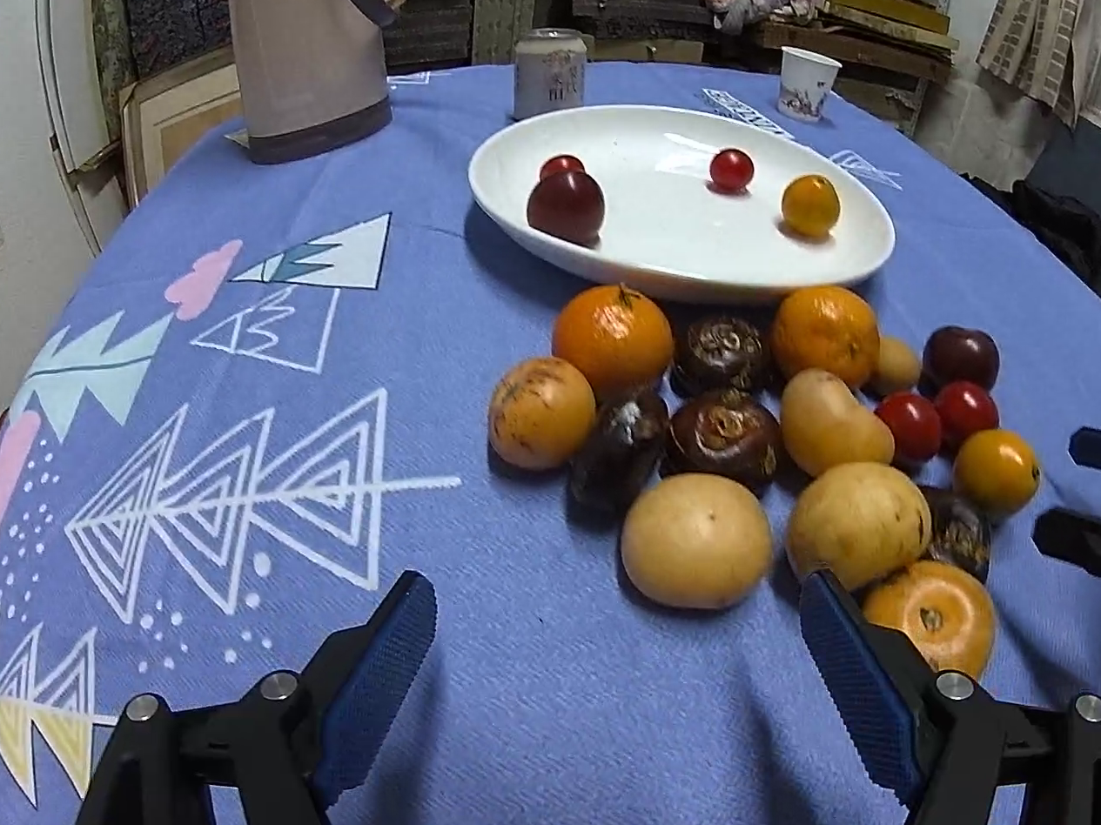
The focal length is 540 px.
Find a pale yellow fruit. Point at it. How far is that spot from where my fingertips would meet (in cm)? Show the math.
Where the fingertips would meet: at (618, 572), depth ~ 13.1 cm
Pale yellow fruit: at (696, 542), depth ~ 14.1 cm
Forward = object depth - fingertip depth = 14.1 - 13.1 = 1.0 cm
Right of the fingertips ~ 2.1 cm
Down from the fingertips ~ -0.5 cm
Distance = sqrt(forward**2 + right**2 + down**2) = sqrt(1.0**2 + 2.1**2 + (-0.5)**2) = 2.4 cm
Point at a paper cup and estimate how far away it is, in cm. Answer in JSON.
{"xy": [809, 83], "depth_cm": 48.9}
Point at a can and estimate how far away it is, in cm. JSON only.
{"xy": [550, 72], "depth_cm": 38.2}
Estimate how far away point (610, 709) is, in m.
0.13
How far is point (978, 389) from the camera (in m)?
0.20
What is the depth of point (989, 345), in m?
0.21
